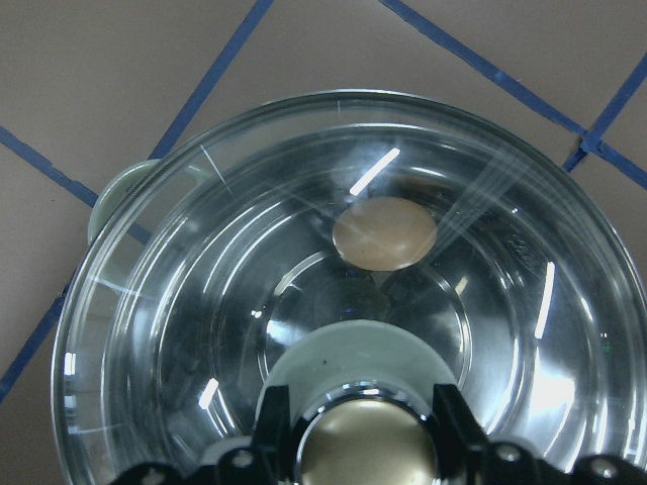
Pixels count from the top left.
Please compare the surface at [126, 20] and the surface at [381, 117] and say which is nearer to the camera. the surface at [381, 117]
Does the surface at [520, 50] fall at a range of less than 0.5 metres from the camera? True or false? true
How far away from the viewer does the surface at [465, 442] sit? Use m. 0.119 metres
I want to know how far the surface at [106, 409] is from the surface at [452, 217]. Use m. 0.193 metres
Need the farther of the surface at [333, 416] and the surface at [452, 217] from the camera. the surface at [452, 217]
